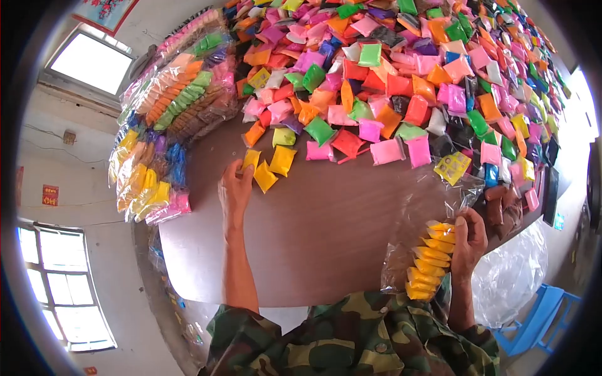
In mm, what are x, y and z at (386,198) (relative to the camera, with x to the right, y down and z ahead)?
(154, 26, 367)

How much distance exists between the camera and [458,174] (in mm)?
303

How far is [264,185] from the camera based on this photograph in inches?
18.06

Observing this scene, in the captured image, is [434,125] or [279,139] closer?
[434,125]

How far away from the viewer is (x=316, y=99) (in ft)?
1.285

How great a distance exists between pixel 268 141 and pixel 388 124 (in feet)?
0.939

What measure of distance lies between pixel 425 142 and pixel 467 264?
0.246m

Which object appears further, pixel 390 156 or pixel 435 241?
pixel 390 156

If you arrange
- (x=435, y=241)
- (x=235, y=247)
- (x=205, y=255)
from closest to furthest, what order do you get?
(x=435, y=241) < (x=235, y=247) < (x=205, y=255)

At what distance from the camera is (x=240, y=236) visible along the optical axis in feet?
1.216

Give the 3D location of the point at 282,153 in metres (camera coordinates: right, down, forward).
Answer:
(-0.064, -0.073, 0.434)

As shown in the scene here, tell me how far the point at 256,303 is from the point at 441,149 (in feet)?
1.622

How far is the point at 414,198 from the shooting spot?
344 millimetres

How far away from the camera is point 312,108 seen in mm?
386

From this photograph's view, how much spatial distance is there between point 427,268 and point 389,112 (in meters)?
0.311

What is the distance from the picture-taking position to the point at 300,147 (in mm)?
439

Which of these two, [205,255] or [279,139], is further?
[205,255]

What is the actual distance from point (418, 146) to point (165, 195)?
67.2 centimetres

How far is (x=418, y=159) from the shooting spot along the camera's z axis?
0.337 meters

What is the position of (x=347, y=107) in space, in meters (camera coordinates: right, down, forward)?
(0.074, -0.154, 0.355)

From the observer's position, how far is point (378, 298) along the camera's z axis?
31.0cm

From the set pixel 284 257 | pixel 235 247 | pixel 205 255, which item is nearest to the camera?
pixel 235 247

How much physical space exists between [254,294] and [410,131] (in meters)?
0.471
